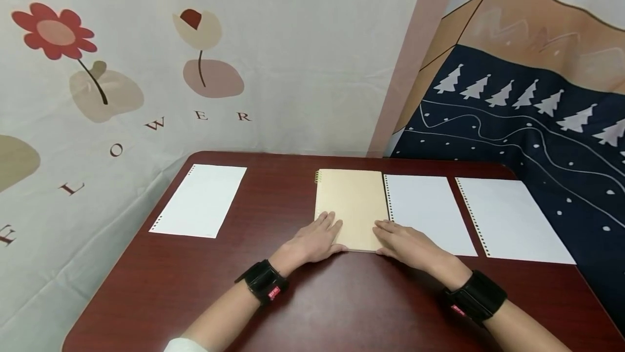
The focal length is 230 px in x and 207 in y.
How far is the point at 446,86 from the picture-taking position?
0.526 metres

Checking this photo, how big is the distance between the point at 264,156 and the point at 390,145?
40.5 cm

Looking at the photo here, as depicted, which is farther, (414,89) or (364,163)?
(364,163)

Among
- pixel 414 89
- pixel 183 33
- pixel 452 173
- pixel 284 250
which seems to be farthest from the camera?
pixel 452 173

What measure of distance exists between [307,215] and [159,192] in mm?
456

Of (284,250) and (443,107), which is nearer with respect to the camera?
(284,250)

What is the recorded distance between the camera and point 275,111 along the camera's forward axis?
0.614m

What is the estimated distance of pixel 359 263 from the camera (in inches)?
19.65

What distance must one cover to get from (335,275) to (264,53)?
0.545 meters

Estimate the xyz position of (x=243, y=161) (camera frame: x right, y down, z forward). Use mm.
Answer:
(-227, -50, 744)

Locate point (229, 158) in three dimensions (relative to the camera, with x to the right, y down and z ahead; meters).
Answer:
(-0.275, -0.062, 0.755)

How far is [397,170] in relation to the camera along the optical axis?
2.195 ft

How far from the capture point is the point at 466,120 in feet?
1.942

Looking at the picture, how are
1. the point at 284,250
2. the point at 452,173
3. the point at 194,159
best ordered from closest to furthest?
1. the point at 284,250
2. the point at 452,173
3. the point at 194,159

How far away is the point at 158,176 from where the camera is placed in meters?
0.678

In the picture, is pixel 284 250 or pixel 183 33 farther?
pixel 183 33

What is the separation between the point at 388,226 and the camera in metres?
0.509

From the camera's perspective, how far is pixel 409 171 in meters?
0.668

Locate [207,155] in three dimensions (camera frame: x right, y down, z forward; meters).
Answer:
(-0.351, -0.075, 0.762)

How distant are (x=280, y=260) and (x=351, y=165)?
40.9 centimetres

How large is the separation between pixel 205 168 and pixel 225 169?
0.065 m

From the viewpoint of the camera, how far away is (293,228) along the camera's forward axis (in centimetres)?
55.2

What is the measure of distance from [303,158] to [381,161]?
251 millimetres
